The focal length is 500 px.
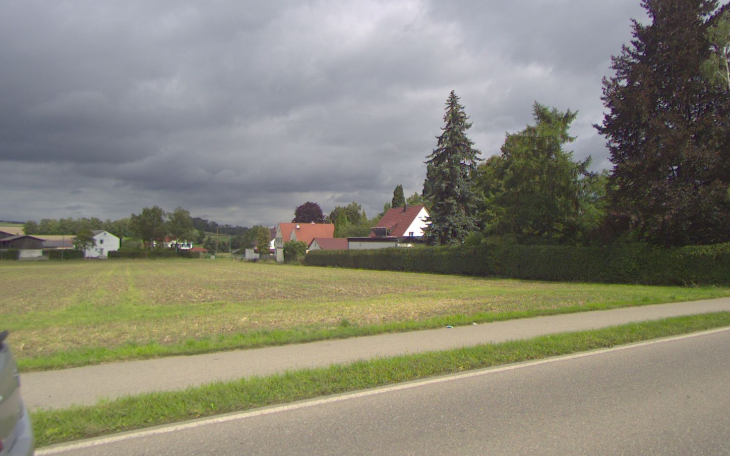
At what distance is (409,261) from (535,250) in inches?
775

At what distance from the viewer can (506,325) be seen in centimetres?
1210

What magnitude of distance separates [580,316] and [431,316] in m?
4.04

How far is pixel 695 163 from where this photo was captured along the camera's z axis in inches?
1280

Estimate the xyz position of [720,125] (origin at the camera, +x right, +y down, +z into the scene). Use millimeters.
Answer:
(24739, -6841, 35841)

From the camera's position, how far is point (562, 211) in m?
48.7

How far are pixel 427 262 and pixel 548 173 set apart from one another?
1549 cm

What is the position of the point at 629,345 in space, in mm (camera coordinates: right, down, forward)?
(3741, 1599, 7224)

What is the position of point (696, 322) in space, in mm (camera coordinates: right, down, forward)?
(5829, 1595, 9025)

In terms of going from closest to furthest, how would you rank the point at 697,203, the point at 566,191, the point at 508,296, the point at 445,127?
the point at 508,296 < the point at 697,203 < the point at 566,191 < the point at 445,127

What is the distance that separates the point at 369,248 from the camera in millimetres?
68514

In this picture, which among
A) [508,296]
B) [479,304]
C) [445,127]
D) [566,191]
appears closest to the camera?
[479,304]

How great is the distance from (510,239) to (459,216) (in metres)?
19.8

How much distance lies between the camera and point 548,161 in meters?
44.8

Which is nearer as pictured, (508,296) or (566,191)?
(508,296)

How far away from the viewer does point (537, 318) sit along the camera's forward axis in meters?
13.4

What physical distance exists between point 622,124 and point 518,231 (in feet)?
41.3

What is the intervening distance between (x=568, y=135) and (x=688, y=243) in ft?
60.7

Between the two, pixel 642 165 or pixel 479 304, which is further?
pixel 642 165

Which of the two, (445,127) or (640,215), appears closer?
(640,215)

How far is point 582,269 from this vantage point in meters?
37.0

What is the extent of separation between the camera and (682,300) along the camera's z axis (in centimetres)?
1789

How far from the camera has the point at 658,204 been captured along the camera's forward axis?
113 feet
